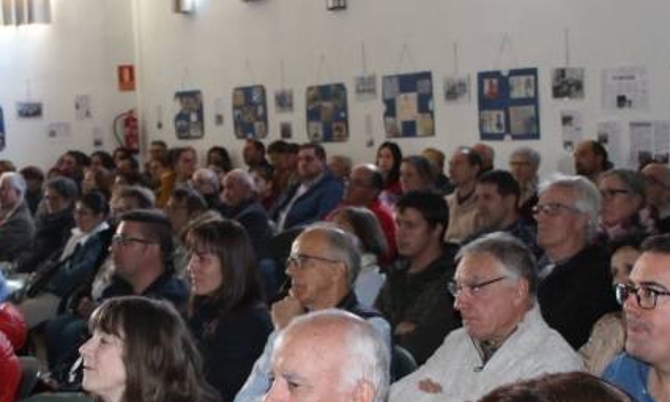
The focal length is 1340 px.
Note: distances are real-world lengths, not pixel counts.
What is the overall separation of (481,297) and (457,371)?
0.24 m

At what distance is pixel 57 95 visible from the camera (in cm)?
1477

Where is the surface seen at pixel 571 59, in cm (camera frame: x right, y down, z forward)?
(160, -95, 919)

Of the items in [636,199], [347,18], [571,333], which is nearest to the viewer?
[571,333]

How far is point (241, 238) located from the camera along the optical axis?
454 centimetres

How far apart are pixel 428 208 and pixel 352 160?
621 centimetres

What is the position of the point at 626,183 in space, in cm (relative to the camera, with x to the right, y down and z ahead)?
(139, -8, 645)

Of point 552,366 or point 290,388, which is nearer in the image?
point 290,388

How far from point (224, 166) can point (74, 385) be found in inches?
291

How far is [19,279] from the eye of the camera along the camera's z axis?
29.5ft

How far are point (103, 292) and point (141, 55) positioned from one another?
874cm

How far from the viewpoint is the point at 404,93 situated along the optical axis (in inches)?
429

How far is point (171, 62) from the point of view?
1448 cm

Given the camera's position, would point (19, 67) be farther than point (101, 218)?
Yes

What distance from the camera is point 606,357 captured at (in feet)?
13.1

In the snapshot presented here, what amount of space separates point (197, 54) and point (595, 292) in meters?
9.83

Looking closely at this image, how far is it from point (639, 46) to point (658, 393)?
5911mm

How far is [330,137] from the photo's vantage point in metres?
11.9

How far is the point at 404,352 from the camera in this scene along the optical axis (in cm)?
412

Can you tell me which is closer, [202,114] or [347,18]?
[347,18]

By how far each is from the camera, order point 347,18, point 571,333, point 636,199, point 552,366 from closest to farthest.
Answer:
1. point 552,366
2. point 571,333
3. point 636,199
4. point 347,18

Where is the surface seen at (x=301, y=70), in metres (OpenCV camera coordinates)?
(-0.30, -1.18, 12.26)

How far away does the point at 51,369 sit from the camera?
6927 mm
